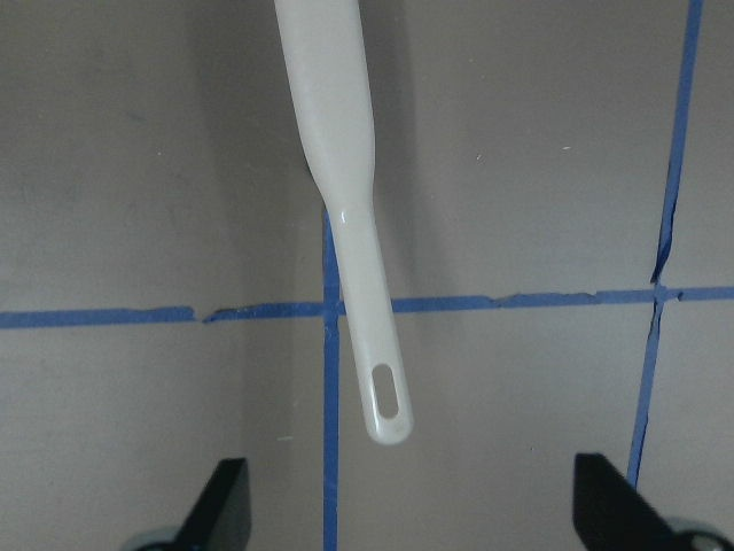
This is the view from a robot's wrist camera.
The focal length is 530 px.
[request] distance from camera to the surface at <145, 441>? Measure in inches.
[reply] 13.2 inches
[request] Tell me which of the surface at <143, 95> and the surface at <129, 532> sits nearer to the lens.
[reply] the surface at <143, 95>
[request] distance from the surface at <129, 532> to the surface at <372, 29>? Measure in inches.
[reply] 13.9 inches
